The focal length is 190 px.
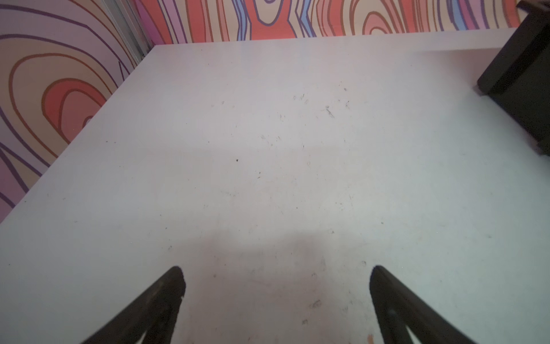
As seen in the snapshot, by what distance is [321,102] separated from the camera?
0.244 metres

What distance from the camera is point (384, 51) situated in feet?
1.022

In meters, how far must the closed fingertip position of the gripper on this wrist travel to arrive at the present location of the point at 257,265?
0.049

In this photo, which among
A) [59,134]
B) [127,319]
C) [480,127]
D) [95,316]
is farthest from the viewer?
[59,134]

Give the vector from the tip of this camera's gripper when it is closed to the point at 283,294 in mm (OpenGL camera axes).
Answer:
(5, -27, -34)

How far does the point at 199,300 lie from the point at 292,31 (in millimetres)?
439

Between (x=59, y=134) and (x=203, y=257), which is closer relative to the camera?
(x=203, y=257)

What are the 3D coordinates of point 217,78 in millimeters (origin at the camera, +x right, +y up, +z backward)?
(-91, 131, -295)

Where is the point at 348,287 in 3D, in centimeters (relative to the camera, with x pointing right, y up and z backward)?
(4.8, -7.4, -12.8)

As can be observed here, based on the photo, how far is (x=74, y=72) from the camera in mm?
263

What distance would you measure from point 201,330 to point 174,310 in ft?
0.154

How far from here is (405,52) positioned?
308 millimetres

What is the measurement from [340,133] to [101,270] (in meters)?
0.238

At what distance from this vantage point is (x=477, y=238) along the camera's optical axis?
140 mm

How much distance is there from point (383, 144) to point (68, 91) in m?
0.401

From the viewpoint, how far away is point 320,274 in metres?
0.133

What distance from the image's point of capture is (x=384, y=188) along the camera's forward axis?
0.168 m

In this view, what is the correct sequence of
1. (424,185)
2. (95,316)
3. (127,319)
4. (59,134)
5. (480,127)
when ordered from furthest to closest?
(59,134)
(480,127)
(424,185)
(95,316)
(127,319)

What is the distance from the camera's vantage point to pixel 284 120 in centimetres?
22.9

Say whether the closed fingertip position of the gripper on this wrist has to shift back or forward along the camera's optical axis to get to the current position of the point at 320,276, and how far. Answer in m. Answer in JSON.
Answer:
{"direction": "forward", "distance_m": 0.038}

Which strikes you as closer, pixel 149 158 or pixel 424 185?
pixel 424 185

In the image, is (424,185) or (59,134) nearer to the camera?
(424,185)

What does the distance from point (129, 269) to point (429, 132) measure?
0.978ft

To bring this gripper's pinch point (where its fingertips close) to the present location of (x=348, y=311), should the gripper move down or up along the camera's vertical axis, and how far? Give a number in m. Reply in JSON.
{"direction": "down", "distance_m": 0.033}

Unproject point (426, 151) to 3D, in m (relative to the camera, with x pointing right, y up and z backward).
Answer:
(0.148, 0.016, -0.189)

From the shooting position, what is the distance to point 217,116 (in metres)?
0.240

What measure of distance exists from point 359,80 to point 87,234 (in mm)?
339
